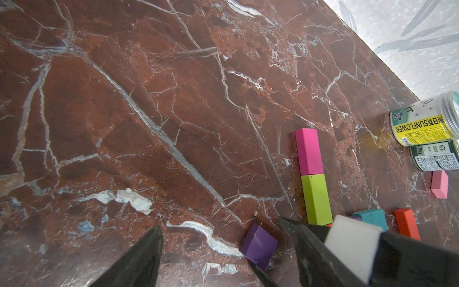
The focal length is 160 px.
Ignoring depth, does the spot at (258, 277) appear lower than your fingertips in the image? Yes.
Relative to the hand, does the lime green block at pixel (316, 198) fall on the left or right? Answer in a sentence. The lime green block at pixel (316, 198) lies to the gripper's right.
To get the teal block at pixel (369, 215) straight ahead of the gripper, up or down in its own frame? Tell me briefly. Move the gripper down.
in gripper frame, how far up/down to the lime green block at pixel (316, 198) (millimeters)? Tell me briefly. Move the gripper 65 millimeters down.
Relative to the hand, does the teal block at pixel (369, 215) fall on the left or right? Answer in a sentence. The teal block at pixel (369, 215) lies to the gripper's right.
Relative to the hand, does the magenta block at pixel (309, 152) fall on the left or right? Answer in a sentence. The magenta block at pixel (309, 152) lies to the gripper's right.
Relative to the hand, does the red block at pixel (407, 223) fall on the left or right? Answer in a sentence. The red block at pixel (407, 223) lies to the gripper's right.
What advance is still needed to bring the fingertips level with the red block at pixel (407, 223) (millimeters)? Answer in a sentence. The along-axis distance from the fingertips to the red block at pixel (407, 223) works out to 126 millimeters.
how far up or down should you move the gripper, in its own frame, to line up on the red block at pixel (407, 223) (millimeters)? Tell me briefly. Shift 154 millimeters down.
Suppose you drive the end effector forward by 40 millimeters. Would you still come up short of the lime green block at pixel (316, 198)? Yes.
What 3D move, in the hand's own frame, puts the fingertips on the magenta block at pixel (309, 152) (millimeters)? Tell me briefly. Move 111 millimeters right, 21 millimeters down and 127 millimeters forward.
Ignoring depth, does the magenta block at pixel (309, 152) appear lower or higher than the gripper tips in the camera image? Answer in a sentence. In the camera image, the magenta block at pixel (309, 152) appears higher than the gripper tips.
